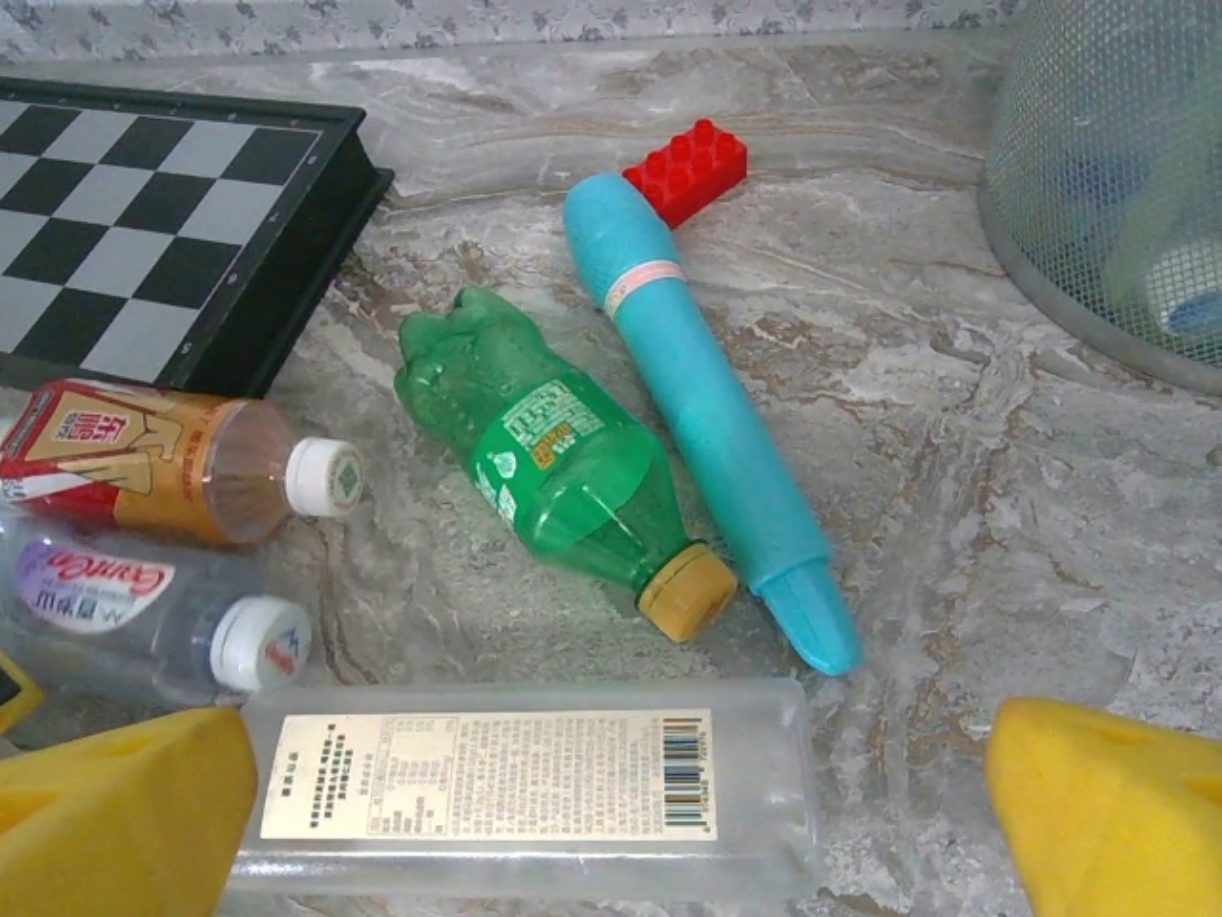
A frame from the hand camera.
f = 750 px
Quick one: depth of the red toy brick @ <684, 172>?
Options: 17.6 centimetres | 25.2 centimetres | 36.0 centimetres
36.0 centimetres
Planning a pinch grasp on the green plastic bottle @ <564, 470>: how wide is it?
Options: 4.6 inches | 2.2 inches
2.2 inches
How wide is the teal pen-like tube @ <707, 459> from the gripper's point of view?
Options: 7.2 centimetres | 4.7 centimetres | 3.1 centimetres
3.1 centimetres
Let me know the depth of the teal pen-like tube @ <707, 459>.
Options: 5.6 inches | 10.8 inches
10.8 inches
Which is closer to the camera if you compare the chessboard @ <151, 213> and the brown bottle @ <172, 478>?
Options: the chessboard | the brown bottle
the brown bottle
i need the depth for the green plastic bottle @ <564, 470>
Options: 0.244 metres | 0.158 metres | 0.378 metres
0.244 metres
